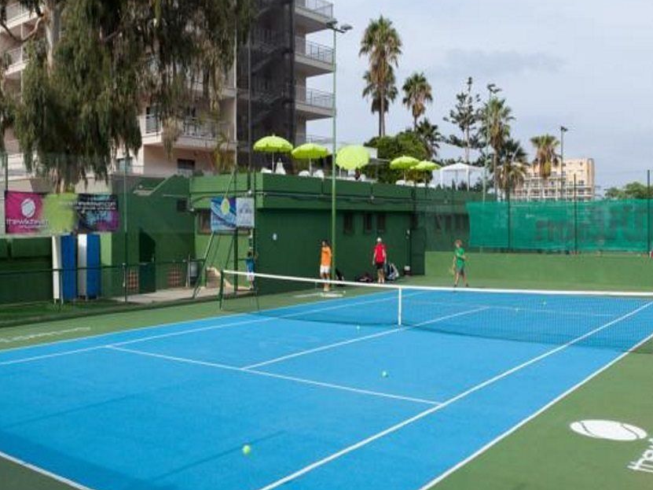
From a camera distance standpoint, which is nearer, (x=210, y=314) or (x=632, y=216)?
(x=210, y=314)

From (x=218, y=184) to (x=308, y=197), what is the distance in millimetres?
3798

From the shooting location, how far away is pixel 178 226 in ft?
90.1

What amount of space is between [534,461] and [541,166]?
2788 inches

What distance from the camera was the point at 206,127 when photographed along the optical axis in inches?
1607

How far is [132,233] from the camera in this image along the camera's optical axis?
24465 mm

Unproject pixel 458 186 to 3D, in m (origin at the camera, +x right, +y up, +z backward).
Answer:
(8.26, 3.70, -45.24)

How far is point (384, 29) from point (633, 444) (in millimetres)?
53299

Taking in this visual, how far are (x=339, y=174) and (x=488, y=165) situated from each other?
1510 inches

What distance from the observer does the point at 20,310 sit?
19632mm

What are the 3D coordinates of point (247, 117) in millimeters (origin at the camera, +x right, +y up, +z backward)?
(-5249, 8406, -45902)

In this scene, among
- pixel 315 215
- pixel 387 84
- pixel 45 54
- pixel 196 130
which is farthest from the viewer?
pixel 387 84

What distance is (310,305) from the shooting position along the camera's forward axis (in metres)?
22.5

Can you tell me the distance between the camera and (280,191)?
27307 millimetres

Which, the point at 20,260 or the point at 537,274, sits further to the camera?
the point at 537,274

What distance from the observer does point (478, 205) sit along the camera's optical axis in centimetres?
3363

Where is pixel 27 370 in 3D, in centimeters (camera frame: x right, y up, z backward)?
(-525, -221, -1200)

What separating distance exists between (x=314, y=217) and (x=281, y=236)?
7.97 ft

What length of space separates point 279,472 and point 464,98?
71.0 metres

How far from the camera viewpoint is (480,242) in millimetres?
33817

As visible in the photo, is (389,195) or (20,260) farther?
(389,195)

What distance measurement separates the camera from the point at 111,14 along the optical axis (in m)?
24.6

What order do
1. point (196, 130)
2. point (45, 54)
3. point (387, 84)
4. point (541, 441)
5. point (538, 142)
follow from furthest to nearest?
1. point (538, 142)
2. point (387, 84)
3. point (196, 130)
4. point (45, 54)
5. point (541, 441)
